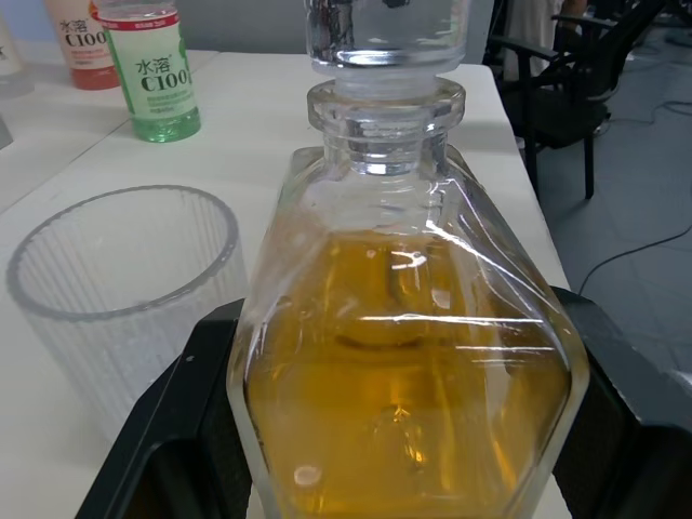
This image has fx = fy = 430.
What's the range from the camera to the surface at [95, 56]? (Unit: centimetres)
48.3 cm.
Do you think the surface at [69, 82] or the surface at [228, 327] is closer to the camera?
The surface at [228, 327].
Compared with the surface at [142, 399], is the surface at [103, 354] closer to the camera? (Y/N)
N.
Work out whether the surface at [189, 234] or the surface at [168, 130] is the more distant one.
The surface at [168, 130].
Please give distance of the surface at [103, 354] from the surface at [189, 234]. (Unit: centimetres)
5.7 cm.
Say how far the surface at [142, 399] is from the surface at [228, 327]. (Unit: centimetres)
1.8 cm.
